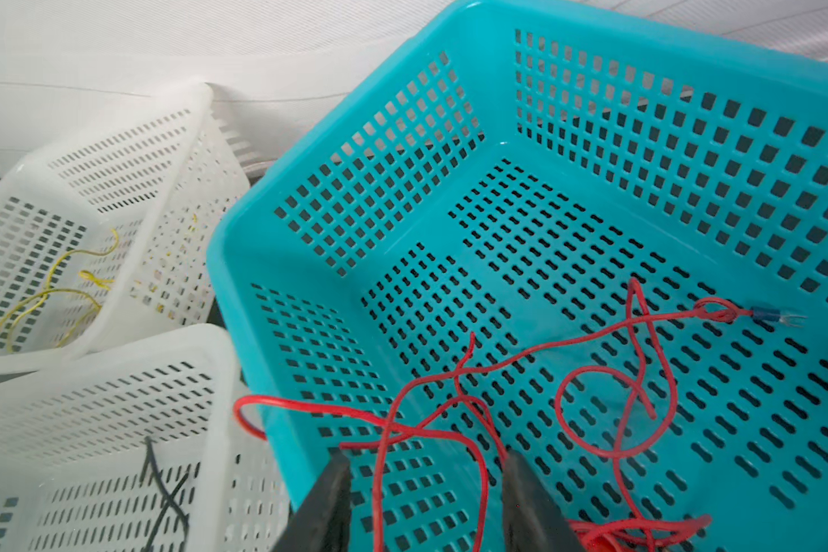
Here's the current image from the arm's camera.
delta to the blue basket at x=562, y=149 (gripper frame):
11.0 cm to the right, 2.7 cm up and 24.2 cm forward
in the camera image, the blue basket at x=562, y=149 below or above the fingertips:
above
